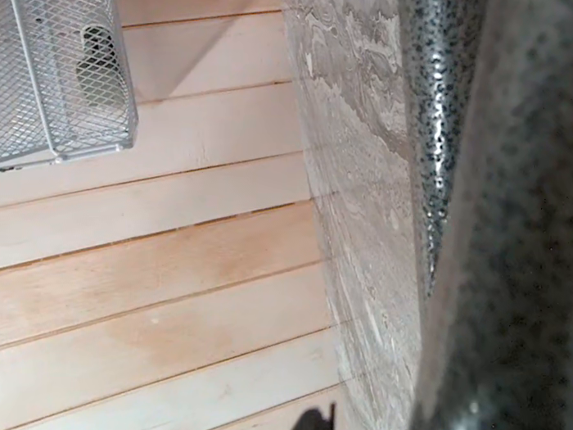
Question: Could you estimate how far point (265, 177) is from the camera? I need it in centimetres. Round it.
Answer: 60 cm

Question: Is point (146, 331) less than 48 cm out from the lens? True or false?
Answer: False

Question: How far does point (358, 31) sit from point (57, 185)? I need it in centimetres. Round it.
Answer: 39 cm

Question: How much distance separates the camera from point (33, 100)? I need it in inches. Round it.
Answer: 19 in

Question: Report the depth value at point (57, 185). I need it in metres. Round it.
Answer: 0.58 m

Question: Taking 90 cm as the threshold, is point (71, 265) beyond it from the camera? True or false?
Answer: False

